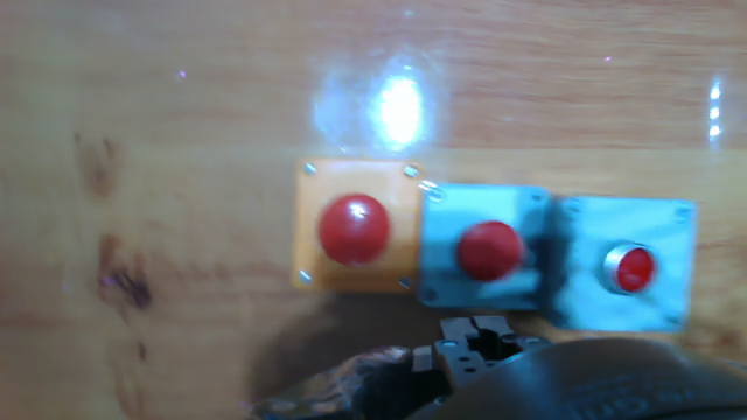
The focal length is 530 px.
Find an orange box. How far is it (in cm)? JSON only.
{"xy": [385, 180], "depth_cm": 30.2}
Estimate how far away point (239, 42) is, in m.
0.36
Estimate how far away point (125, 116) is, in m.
0.36
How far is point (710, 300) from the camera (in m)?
0.38
